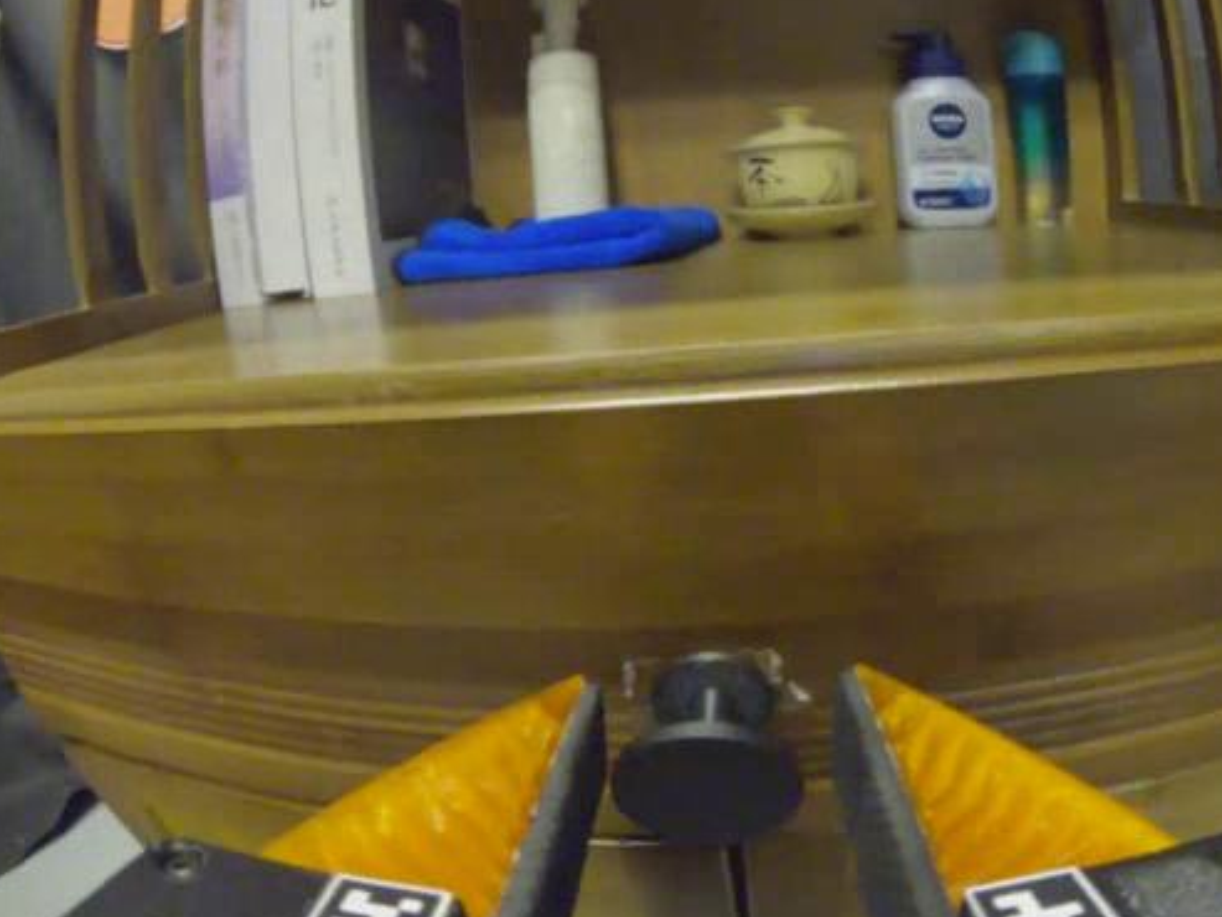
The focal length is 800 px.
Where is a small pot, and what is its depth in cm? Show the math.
Position in the image: (791, 167)
Opposite edges: (735, 160), (859, 153)
Apparent size = √((859 - 735)² + (160 - 153)²) = 124 px
Physical size ≈ 6.8 cm
Distance = focal length × physical size / apparent size = 800 × 6.8 / 124 = 43.9 cm
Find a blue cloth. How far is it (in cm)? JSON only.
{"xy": [628, 236], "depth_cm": 36.4}
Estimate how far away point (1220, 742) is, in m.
0.165
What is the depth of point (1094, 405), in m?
0.148
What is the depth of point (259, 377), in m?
0.163
